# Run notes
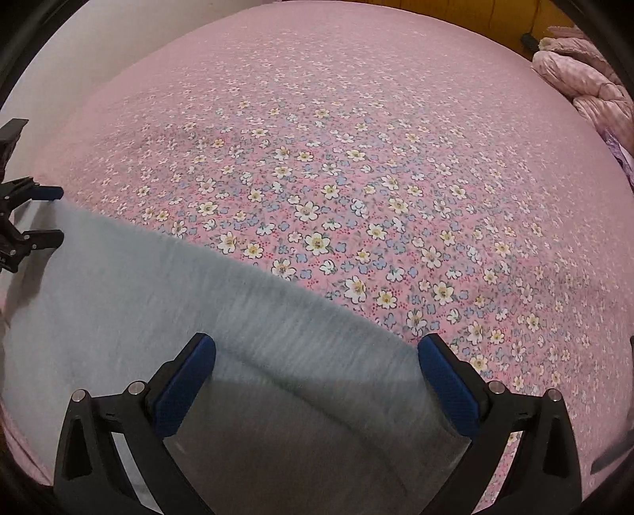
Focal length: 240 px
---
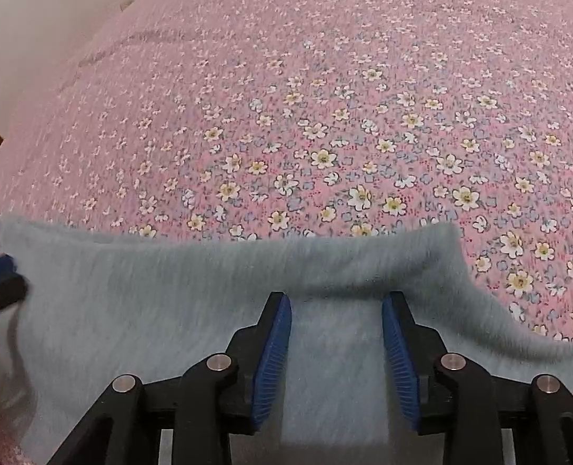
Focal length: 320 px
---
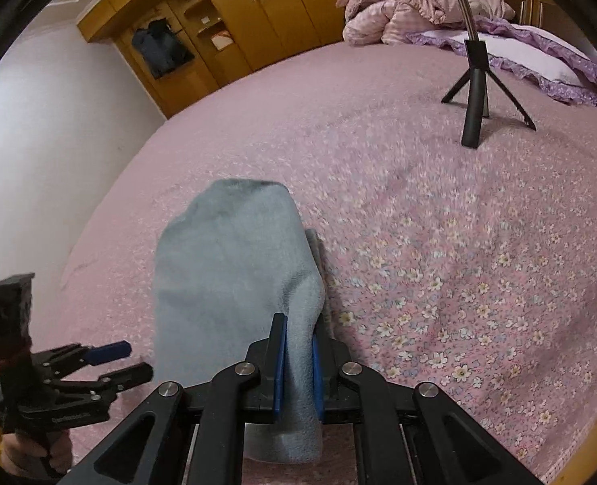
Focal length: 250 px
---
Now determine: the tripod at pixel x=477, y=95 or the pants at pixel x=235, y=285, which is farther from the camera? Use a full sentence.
Out of the tripod at pixel x=477, y=95 and the pants at pixel x=235, y=285, the one further from the camera is the tripod.
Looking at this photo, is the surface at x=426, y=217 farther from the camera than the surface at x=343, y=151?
no
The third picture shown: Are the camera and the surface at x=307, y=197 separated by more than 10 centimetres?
yes
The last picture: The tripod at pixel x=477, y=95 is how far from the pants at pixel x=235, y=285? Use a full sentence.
The 3D distance between the pants at pixel x=235, y=285 and the tripod at pixel x=477, y=95 comes to 35.3 centimetres.
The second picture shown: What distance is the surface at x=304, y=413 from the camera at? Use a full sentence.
Seen from the camera, the surface at x=304, y=413 lies at a depth of 9.6 centimetres.
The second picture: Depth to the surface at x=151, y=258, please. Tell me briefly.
The surface at x=151, y=258 sits 13.6 centimetres from the camera.
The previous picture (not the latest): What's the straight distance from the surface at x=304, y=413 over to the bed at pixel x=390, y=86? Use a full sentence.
The distance of the surface at x=304, y=413 from the bed at pixel x=390, y=86 is about 16.0 centimetres.
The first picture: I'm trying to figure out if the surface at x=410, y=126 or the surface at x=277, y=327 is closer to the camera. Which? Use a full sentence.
Depth-wise, of the surface at x=410, y=126 and the surface at x=277, y=327, the nearer is the surface at x=277, y=327.
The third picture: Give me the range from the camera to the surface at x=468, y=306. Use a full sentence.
The surface at x=468, y=306 appears at a camera distance of 13.1 centimetres.
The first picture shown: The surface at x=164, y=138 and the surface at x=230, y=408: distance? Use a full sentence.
The 3D distance between the surface at x=164, y=138 and the surface at x=230, y=408 comes to 24.0 centimetres.
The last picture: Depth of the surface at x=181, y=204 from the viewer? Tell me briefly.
The depth at the surface at x=181, y=204 is 34.8 centimetres.
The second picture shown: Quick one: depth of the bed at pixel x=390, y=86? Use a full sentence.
The estimated depth of the bed at pixel x=390, y=86 from the camera is 15.6 centimetres.
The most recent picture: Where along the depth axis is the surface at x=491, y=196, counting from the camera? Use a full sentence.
The distance between the lens and the surface at x=491, y=196 is 17.7 centimetres.
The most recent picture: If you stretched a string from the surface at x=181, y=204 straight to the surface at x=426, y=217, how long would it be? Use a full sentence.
A straight line from the surface at x=181, y=204 to the surface at x=426, y=217 would be 32.9 centimetres long.
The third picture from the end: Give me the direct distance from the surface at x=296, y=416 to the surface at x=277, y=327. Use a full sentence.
The Euclidean distance from the surface at x=296, y=416 to the surface at x=277, y=327 measures 4.3 centimetres.
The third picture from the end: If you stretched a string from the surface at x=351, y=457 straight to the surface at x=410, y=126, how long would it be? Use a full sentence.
The direct distance between the surface at x=351, y=457 and the surface at x=410, y=126 works out to 23.2 centimetres.
